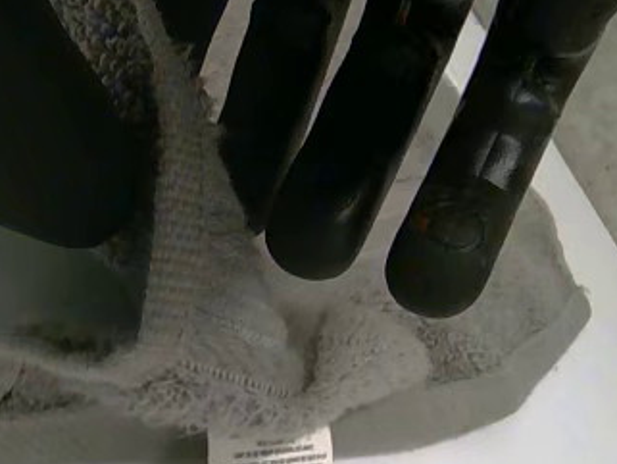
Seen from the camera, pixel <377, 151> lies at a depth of 133 millimeters.
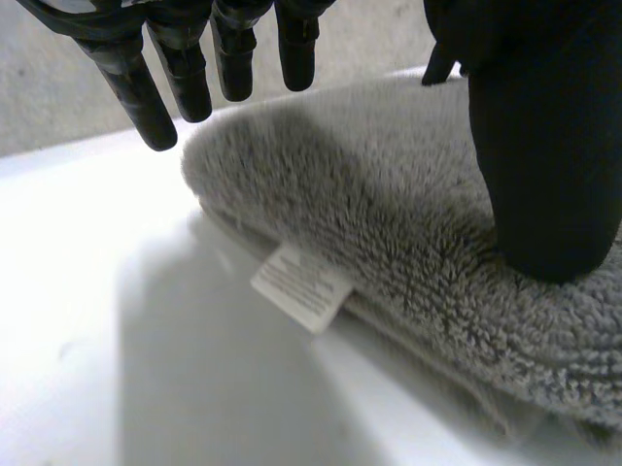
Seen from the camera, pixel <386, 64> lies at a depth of 732 millimeters.
